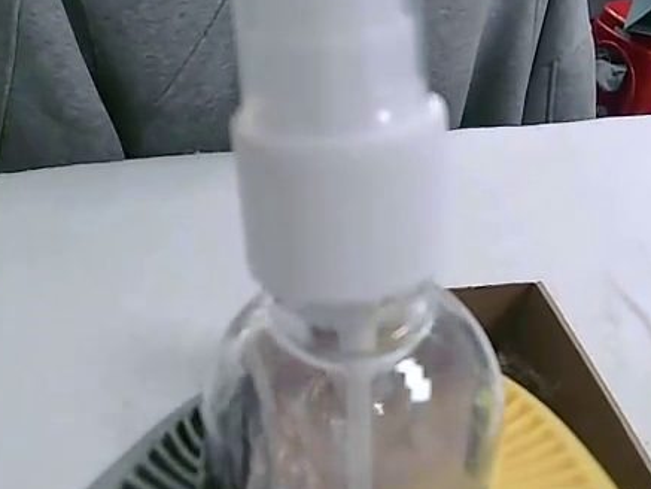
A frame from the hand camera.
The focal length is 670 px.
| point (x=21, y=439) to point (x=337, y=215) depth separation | 0.223 metres |
